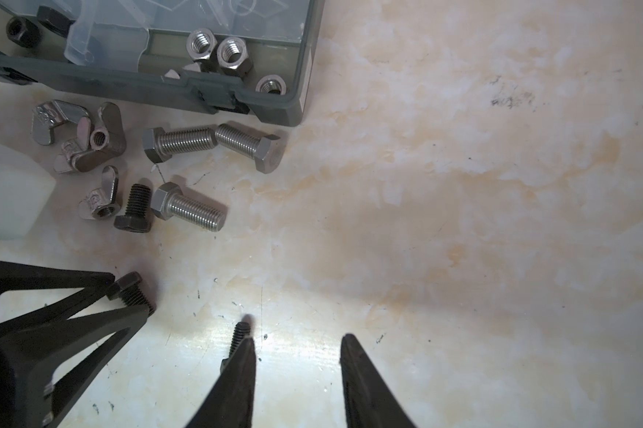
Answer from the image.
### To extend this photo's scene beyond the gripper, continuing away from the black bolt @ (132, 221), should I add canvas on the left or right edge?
Right.

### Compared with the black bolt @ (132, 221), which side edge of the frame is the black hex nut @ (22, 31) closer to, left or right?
Left.

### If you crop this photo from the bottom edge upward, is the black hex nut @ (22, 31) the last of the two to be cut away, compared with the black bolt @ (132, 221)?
Yes.

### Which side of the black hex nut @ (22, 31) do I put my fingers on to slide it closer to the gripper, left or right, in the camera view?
Left.

